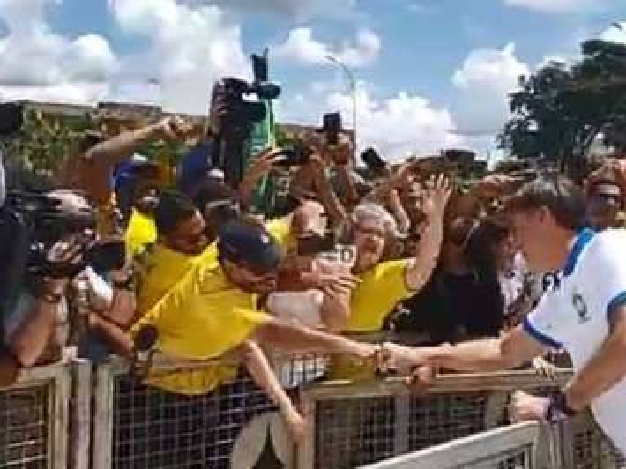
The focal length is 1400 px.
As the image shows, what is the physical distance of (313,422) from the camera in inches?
217

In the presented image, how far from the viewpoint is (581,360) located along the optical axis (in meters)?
4.17

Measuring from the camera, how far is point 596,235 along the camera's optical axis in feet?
13.5

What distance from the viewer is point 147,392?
4.91 m

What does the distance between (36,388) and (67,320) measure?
0.41 m

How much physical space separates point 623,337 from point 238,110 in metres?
3.06

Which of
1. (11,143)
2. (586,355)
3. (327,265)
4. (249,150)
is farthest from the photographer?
(249,150)

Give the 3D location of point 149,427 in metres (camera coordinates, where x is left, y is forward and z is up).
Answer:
(0.57, 4.92, -0.67)

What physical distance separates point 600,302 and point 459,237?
2914 millimetres

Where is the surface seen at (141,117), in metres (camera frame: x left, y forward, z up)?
(0.82, 6.73, 0.56)

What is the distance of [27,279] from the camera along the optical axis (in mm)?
4604

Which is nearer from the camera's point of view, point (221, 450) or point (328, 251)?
point (221, 450)

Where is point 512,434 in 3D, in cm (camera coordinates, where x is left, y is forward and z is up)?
(-54, 377, -54)

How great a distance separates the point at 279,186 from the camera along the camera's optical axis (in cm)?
765

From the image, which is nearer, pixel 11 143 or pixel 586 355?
pixel 586 355

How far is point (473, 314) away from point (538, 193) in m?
2.51

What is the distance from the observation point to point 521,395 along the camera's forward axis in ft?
13.3

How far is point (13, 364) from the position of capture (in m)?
4.43

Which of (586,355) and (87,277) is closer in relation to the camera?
(586,355)

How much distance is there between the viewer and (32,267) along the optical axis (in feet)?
15.0

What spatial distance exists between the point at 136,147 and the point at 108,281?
0.99 meters

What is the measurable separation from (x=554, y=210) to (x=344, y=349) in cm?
120

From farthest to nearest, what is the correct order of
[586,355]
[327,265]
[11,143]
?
[327,265]
[11,143]
[586,355]
